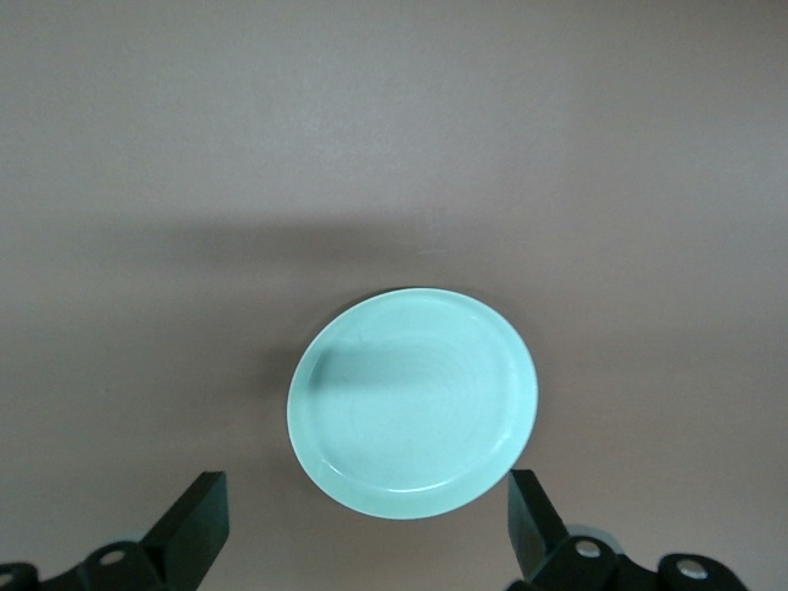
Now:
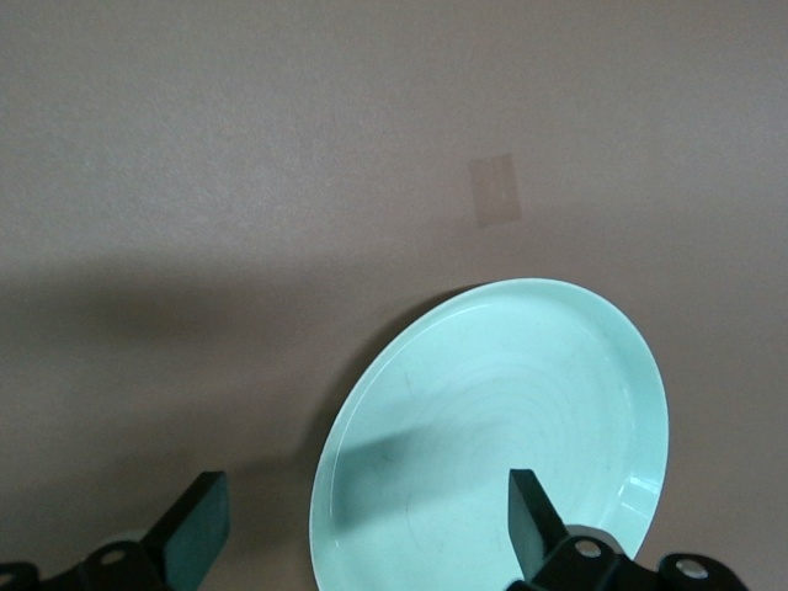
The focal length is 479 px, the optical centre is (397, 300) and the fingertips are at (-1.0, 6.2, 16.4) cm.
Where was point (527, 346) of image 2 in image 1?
[445, 330]
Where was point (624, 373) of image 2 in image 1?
[513, 362]
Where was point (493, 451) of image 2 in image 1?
[412, 388]
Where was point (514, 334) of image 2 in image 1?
[437, 321]
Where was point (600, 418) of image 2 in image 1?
[494, 387]
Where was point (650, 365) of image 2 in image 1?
[529, 362]
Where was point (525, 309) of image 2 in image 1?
[446, 308]
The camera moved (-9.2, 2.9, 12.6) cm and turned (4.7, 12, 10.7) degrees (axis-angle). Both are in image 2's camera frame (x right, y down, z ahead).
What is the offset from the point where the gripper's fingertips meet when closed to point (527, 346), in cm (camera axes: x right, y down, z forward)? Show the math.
In image 1: (445, 330)
Lens distortion: small
With the camera's turn undone = (445, 330) rotated by (-4.7, -12, -10.7) degrees = (353, 370)
Parallax in x = 353 - 527 = -174 px
Pixels from centre = 353 - 397 = -44 px
Depth = (focal length · move right - pixels from centre · move ahead) / parallax = (479 · (-9.2) - (-44) · 12.6) / (-174) = (-4406.8 - (-554.4)) / (-174) = -3852.4 / (-174) = 22.1 cm
Right of the camera = (x - centre x) · depth / focal length = (527 - 397) · 22.1 / 479 = 6.0 cm
Down from the camera = (y - centre y) · depth / focal length = (346 - 300) · 22.1 / 479 = 2.1 cm
Offset = (right, down, depth) - fingertips = (6.0, 2.1, 22.1) - (-1.0, 6.2, 16.4) = (7.0, -4.1, 5.7) cm
Between the fingers? no
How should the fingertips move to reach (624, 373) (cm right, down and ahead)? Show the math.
In image 1: (513, 362)
Lens distortion: small
With the camera's turn undone = (513, 362) rotated by (-4.7, -12, -10.7) degrees = (425, 387)
Parallax in x = 425 - 624 = -199 px
Pixels from centre = 425 - 397 = 28 px
Depth = (focal length · move right - pixels from centre · move ahead) / parallax = (479 · (-9.2) - 28 · 12.6) / (-199) = (-4406.8 - 352.8) / (-199) = -4759.6 / (-199) = 23.9 cm
Right of the camera = (x - centre x) · depth / focal length = (624 - 397) · 23.9 / 479 = 11.3 cm
Down from the camera = (y - centre y) · depth / focal length = (373 - 300) · 23.9 / 479 = 3.6 cm
Offset = (right, down, depth) - fingertips = (11.3, 3.6, 23.9) - (-1.0, 6.2, 16.4) = (12.3, -2.6, 7.5) cm
Between the fingers? no
